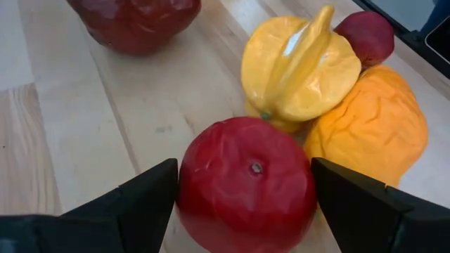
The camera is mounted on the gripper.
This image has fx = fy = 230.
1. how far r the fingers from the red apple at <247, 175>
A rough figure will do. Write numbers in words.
two centimetres
